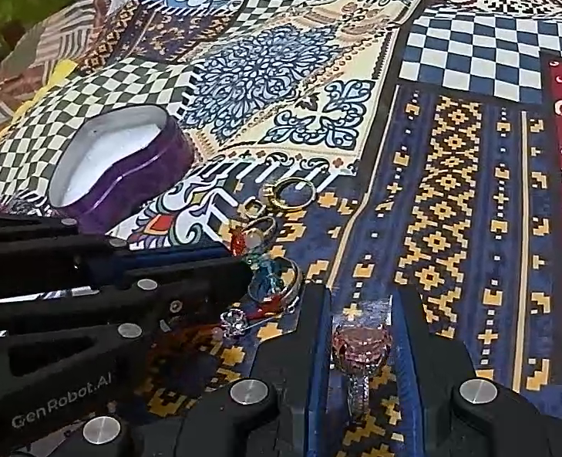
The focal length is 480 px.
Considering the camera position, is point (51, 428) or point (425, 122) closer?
point (51, 428)

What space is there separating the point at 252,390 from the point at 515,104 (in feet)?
0.726

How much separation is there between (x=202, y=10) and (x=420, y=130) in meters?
0.406

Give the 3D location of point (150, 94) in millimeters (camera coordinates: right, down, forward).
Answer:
(-113, -110, 385)

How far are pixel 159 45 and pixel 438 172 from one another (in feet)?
1.228

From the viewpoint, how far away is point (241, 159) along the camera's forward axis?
0.783ft

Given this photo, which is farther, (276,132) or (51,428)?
(276,132)

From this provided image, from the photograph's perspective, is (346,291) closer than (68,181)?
Yes

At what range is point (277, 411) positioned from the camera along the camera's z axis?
81mm

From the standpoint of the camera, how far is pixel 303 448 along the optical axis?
0.074 meters

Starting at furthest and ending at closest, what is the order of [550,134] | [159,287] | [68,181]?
[68,181], [550,134], [159,287]

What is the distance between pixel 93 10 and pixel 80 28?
51mm

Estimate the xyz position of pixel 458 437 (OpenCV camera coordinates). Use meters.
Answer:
(0.028, 0.036, 0.071)

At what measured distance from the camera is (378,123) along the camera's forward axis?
231 millimetres

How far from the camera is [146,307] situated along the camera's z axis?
0.147m

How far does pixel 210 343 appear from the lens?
173 mm

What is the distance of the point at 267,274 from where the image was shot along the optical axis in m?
0.189

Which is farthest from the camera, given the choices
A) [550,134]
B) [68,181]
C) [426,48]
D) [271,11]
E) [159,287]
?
[271,11]

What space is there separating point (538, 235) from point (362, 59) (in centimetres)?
14.7

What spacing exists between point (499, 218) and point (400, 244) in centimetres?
4.6

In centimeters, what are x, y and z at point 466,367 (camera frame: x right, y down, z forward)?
(3.6, 2.8, 8.7)

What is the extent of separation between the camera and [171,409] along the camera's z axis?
0.153 m

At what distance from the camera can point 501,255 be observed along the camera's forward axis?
171mm
